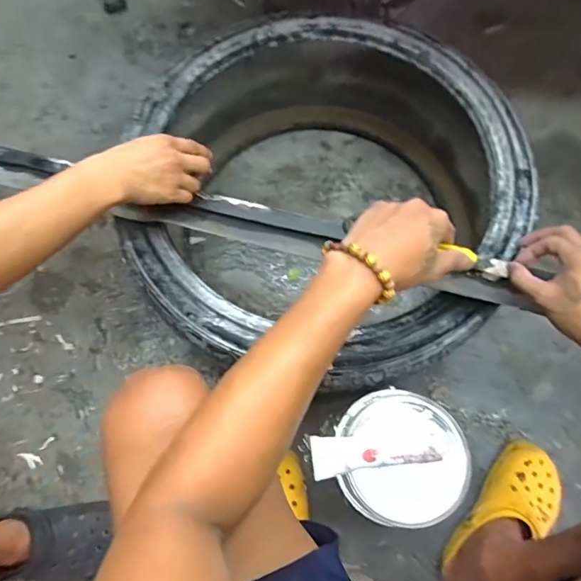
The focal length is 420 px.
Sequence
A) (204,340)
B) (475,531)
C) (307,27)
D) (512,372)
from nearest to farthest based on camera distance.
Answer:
(204,340) < (475,531) < (307,27) < (512,372)

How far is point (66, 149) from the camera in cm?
92.6

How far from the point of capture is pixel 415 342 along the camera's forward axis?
1.710ft

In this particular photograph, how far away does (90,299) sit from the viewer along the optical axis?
0.812m

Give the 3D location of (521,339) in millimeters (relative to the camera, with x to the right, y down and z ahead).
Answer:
(421, 89, 769)

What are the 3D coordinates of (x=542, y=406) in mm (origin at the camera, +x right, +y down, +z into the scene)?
(458, 211, 765)

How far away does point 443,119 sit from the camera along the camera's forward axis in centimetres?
79.9

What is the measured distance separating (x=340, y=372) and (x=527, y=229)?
320 millimetres

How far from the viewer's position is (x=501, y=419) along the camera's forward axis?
2.418 feet

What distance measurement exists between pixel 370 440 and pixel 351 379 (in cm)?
7.8

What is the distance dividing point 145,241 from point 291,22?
0.443 meters

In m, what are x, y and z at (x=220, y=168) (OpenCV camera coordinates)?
(-0.153, -0.265, 0.922)

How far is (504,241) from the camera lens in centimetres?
56.4

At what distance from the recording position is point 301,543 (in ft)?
1.388

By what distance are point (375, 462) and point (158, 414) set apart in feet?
0.929

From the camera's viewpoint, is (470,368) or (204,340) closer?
(204,340)

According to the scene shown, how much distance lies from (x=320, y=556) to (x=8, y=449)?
602 mm

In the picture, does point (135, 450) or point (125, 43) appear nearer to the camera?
point (135, 450)

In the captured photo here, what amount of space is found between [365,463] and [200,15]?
1074 mm

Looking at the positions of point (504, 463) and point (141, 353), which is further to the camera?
point (141, 353)

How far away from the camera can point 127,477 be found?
1.124ft

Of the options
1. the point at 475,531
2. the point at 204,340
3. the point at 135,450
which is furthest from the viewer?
the point at 475,531

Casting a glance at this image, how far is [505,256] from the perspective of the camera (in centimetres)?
56.8
